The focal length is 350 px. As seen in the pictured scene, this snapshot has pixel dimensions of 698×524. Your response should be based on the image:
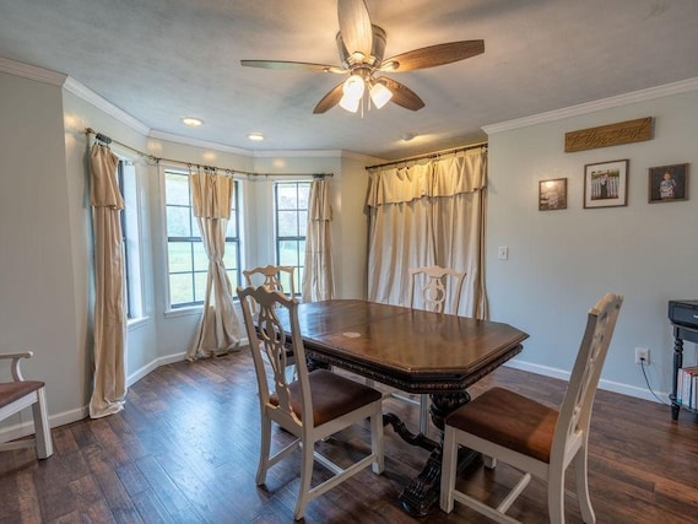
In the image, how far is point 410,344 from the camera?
5.63ft

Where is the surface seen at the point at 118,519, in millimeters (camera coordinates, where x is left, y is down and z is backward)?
(1042, 1168, -1627)

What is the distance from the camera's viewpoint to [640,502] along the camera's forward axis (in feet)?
5.29

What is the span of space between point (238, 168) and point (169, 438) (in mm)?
2898

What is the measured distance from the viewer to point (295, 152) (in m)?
4.22

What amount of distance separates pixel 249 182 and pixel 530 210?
3.08 meters

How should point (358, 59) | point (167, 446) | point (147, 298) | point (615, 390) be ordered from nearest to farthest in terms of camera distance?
point (358, 59) < point (167, 446) < point (615, 390) < point (147, 298)

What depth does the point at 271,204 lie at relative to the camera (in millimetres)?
4254

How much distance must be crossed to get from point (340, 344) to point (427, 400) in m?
0.78

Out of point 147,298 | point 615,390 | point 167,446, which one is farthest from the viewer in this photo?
point 147,298

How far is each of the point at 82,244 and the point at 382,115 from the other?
252 centimetres

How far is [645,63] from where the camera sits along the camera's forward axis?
212cm

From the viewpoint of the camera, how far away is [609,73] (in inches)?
88.2

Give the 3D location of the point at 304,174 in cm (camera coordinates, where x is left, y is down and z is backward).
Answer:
(52, -105, -422)

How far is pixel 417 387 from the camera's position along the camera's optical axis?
1.41 metres

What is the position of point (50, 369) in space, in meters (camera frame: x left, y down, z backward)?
(1.99, 0.72, -2.42)

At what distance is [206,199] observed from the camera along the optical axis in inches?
148

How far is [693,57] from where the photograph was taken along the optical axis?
6.70ft

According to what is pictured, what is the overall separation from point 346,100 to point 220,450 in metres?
2.15

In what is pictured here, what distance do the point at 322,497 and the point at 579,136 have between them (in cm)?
320

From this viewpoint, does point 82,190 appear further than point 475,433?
Yes

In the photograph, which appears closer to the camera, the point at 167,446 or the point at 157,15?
the point at 157,15

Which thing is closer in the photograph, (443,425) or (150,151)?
(443,425)
